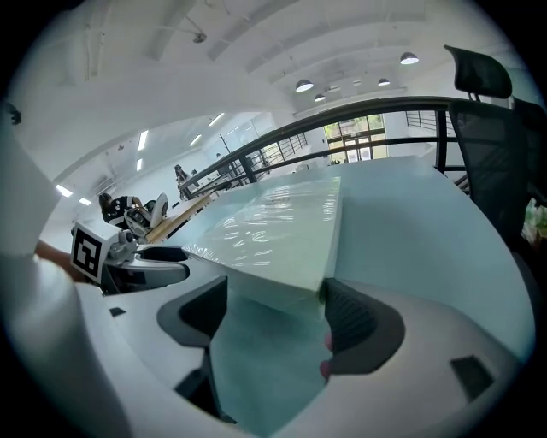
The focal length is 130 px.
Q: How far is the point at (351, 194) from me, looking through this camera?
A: 33.0 centimeters.
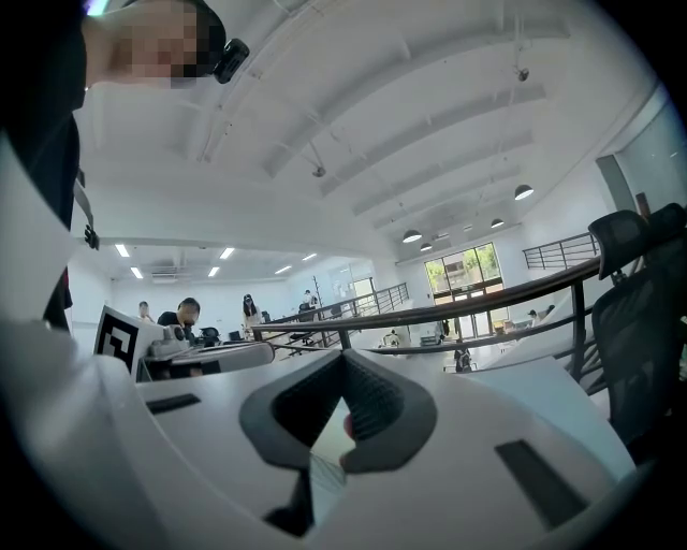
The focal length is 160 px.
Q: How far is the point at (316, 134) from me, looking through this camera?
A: 198.4 centimeters.
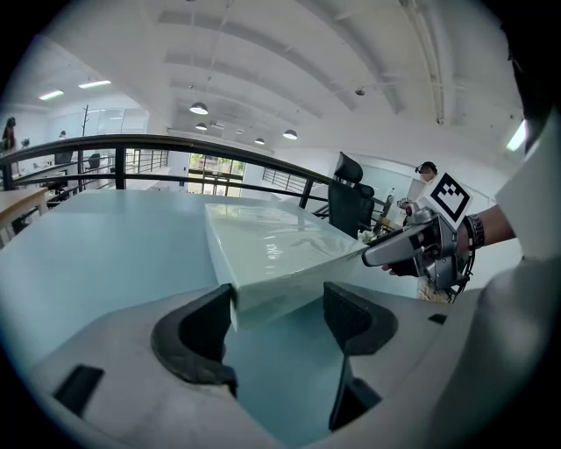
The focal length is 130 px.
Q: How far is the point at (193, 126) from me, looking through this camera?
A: 502.6 centimeters.
